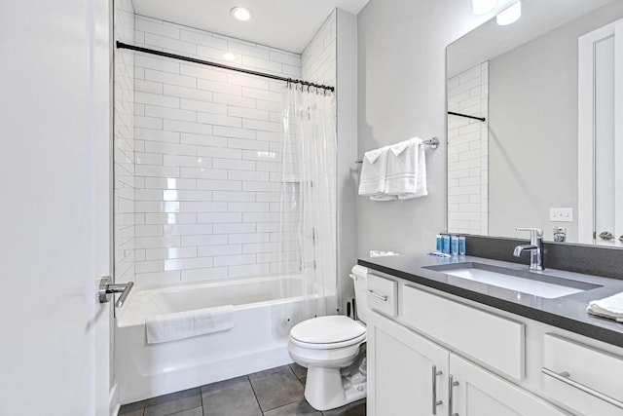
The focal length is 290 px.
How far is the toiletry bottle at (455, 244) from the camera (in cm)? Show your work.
Endpoints: (454, 235), (454, 255)
Real size: about 10.8 cm
Apparent size = 255 - 235 = 20 px
Depth = focal length * real size / apparent size = 290 * 10.8 / 20 = 156.6 cm
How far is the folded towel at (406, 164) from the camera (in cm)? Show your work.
Endpoints: (406, 140), (406, 199)
Real size: about 35.6 cm
Apparent size = 199 - 140 = 59 px
Depth = focal length * real size / apparent size = 290 * 35.6 / 59 = 175.0 cm
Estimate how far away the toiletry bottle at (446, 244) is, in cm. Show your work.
Endpoints: (446, 234), (446, 253)
Real size: about 10.5 cm
Apparent size = 253 - 234 = 19 px
Depth = focal length * real size / apparent size = 290 * 10.5 / 19 = 160.3 cm
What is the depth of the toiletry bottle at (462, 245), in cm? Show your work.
Endpoints: (462, 235), (462, 255)
Real size: about 10.5 cm
Apparent size = 255 - 235 = 20 px
Depth = focal length * real size / apparent size = 290 * 10.5 / 20 = 152.2 cm
